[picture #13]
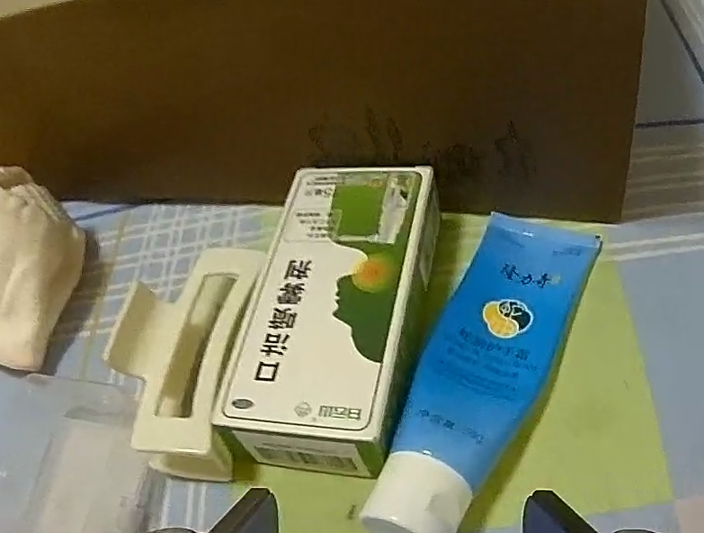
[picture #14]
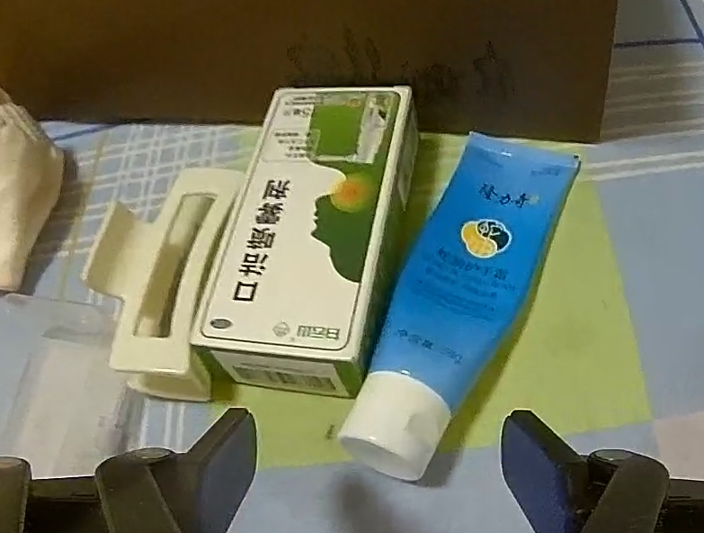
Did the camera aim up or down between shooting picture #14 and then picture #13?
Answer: up
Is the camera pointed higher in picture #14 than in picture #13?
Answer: no
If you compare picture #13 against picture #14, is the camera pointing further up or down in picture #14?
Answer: down
